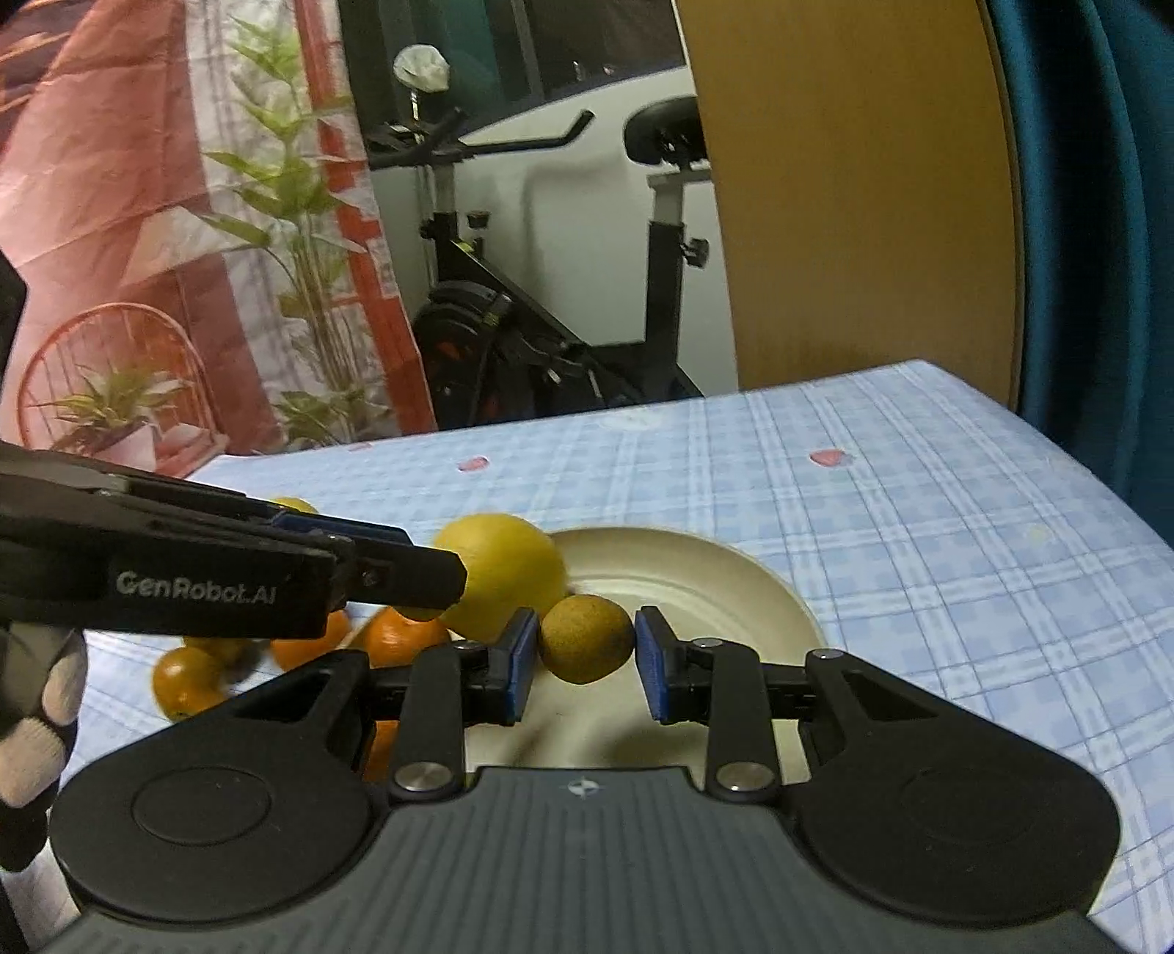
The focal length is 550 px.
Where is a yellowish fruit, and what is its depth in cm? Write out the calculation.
Pixel: (588, 634)
Edge pixels: (564, 599), (605, 675)
Span in the image = √((605 − 564)² + (675 − 599)²) = 86 px
Actual span ≈ 2.2 cm
Distance = focal length × actual span ÷ span in the image = 550 × 2.2 ÷ 86 = 14.1 cm
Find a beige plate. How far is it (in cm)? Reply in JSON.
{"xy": [706, 588], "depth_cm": 22.6}
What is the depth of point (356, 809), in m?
0.048
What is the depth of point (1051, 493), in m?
0.241
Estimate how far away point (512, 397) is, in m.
1.292
